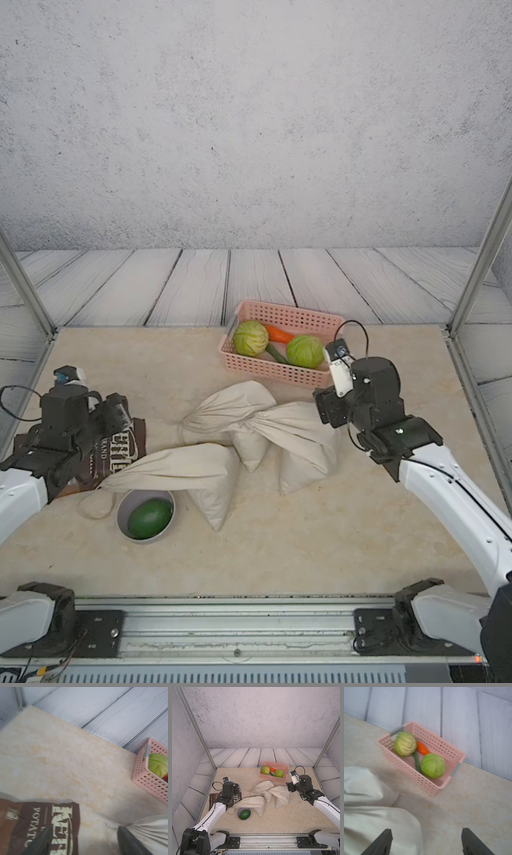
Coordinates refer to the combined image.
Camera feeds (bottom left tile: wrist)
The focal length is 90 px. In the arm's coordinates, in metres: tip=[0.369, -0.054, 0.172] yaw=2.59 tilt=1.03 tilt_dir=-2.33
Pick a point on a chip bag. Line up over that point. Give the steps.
Chip bag: at (37, 824)
Spot straight below the gripper: (62, 832)
Gap right in the image ≈ -0.050 m
Gap up in the image ≈ 0.012 m
Image right, in the arm's axes = (cos(yaw), sin(yaw)) = (cos(2.59), sin(2.59)) = (-0.852, 0.524)
Image up, in the arm's axes = (-sin(yaw), cos(yaw)) = (-0.524, -0.852)
Move = gap right × image right + gap up × image up = -0.050 × (-0.852, 0.524) + 0.012 × (-0.524, -0.852) = (0.036, -0.036) m
New position = tip + move = (0.369, -0.054) + (0.036, -0.036) = (0.405, -0.090) m
Distance to move = √(0.036² + (-0.036)²) = 0.051 m
Already lined up (within 0.02 m)? 0.051 ≥ 0.02, so no
